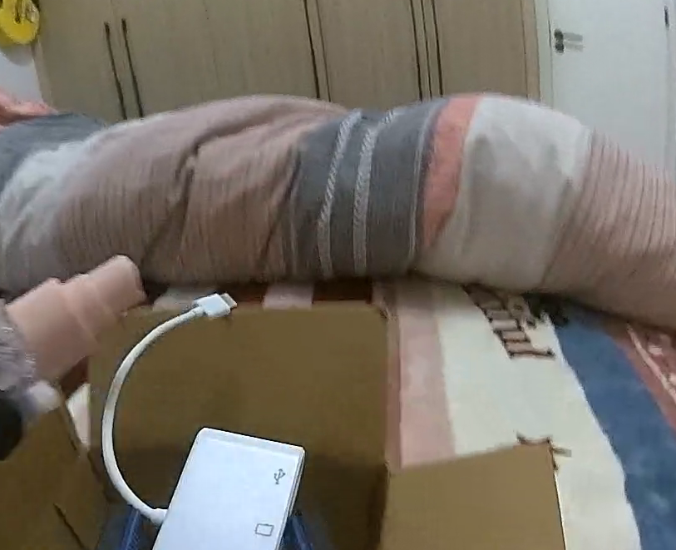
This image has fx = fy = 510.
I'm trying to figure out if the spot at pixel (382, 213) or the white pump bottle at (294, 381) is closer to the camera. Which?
No white pump bottle visible.

